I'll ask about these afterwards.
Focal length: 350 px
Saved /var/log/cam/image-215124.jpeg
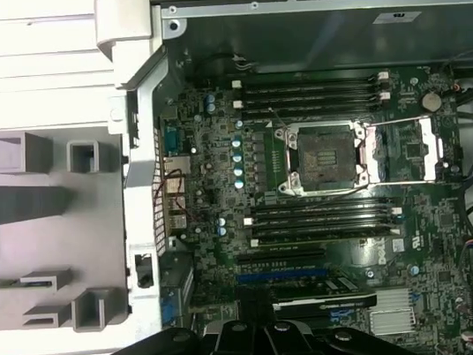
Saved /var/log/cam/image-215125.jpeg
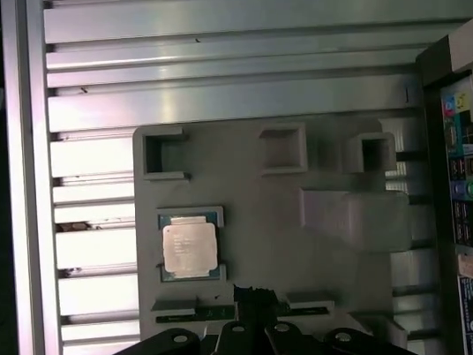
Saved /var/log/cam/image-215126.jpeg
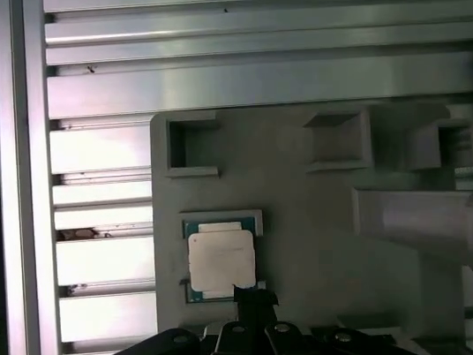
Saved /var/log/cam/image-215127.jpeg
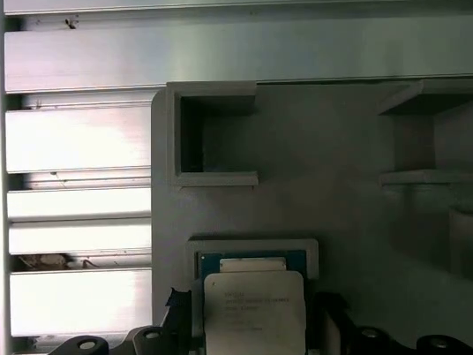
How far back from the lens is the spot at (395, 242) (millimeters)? 166
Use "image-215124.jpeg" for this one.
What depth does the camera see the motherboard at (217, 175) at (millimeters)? 358
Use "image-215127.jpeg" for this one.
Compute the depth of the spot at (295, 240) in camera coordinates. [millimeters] 154
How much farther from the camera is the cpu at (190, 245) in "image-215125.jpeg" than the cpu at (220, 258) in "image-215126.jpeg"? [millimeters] 53
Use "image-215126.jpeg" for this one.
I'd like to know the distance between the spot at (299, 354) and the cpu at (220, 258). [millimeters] 133
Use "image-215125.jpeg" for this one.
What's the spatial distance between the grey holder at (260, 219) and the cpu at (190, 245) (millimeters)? 64
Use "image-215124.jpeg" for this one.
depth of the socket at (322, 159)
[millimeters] 358
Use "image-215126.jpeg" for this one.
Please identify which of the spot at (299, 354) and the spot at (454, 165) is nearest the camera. spot at (299, 354)
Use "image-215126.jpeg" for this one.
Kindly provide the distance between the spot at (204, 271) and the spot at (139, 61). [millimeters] 157
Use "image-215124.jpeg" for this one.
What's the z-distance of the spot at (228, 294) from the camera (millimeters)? 354
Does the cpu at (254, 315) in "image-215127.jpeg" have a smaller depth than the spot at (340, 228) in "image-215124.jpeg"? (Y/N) Y
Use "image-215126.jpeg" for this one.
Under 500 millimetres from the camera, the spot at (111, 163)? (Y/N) Y
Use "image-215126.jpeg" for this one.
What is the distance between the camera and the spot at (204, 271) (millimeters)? 230
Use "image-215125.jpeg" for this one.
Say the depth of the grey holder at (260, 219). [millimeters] 301
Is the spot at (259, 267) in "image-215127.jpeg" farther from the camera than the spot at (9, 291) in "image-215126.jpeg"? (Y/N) N
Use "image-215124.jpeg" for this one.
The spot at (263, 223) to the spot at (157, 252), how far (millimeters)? 167
